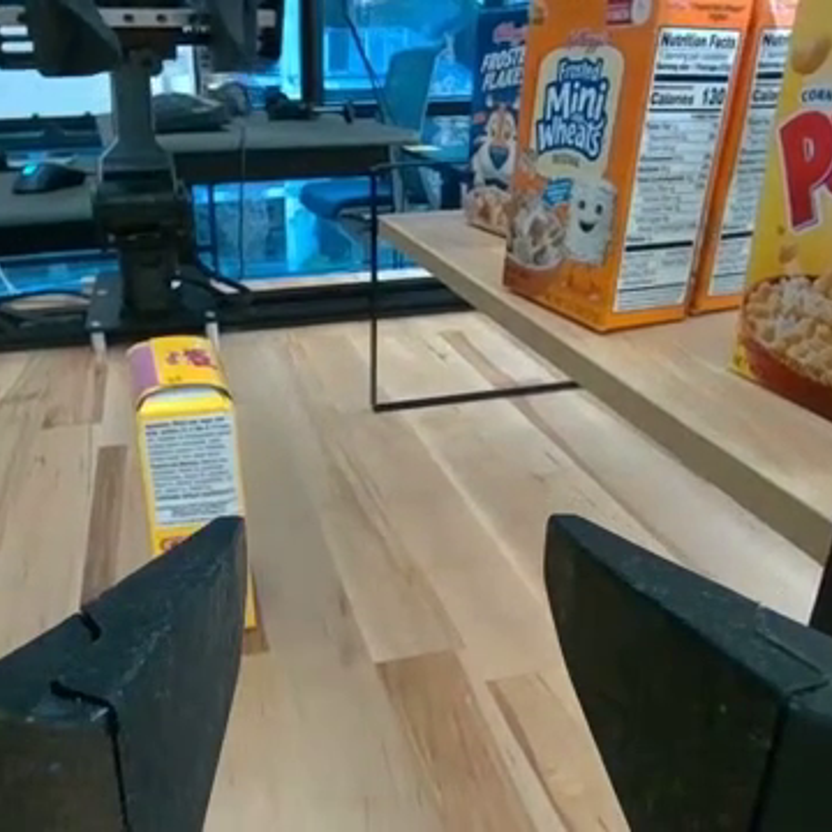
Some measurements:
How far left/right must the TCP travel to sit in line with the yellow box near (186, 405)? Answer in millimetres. left 71 millimetres
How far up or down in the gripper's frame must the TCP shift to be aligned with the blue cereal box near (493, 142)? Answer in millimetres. up 53 millimetres
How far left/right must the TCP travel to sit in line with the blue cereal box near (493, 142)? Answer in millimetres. right 80 millimetres
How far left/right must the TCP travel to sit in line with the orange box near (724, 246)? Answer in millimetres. right 141 millimetres
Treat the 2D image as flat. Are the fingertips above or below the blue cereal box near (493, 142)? below
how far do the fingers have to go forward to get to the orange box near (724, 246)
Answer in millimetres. roughly 200 millimetres
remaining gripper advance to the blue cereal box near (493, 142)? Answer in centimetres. roughly 36.7 centimetres
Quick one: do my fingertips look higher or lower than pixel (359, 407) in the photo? lower
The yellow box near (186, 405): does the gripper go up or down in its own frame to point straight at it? down
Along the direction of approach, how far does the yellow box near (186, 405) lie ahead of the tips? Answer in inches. roughly 7.3 inches
